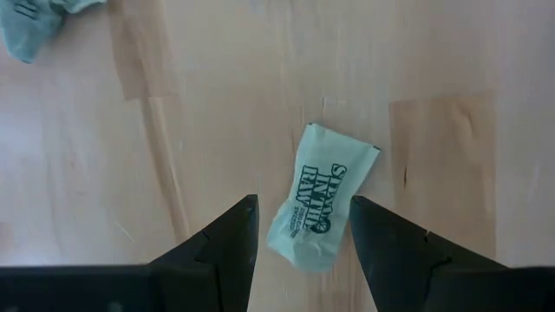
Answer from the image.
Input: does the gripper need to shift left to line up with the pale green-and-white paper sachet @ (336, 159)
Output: no
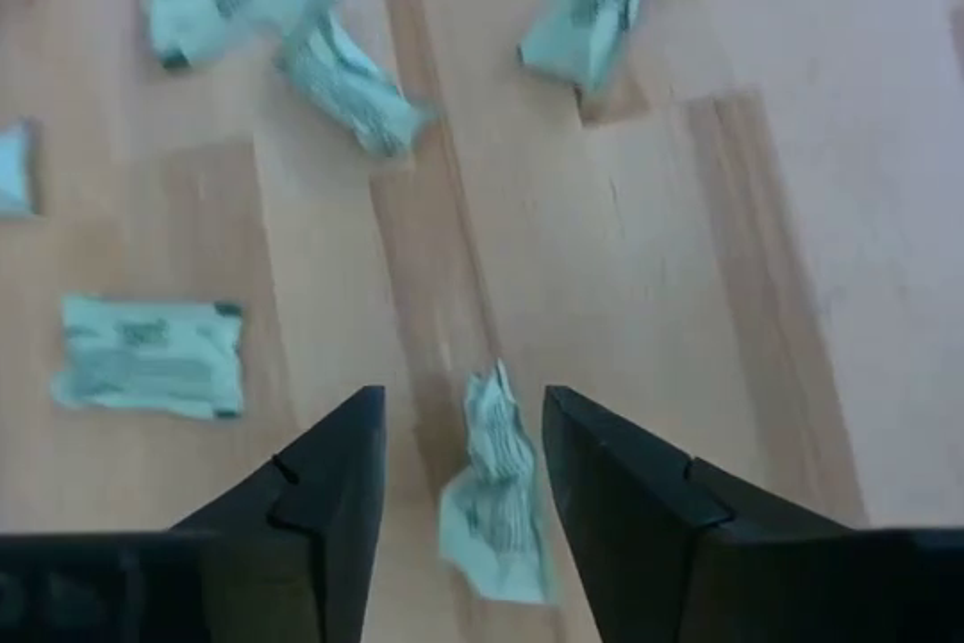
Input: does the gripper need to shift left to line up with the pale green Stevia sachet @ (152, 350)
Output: yes
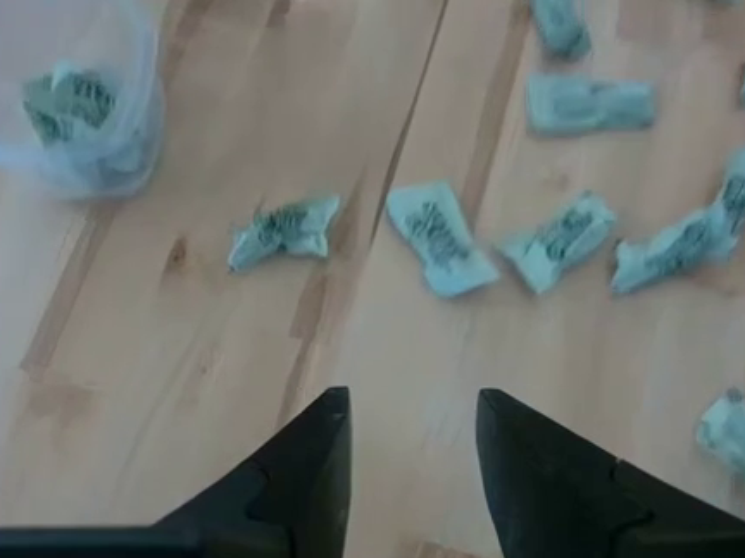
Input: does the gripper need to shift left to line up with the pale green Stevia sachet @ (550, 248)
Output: no
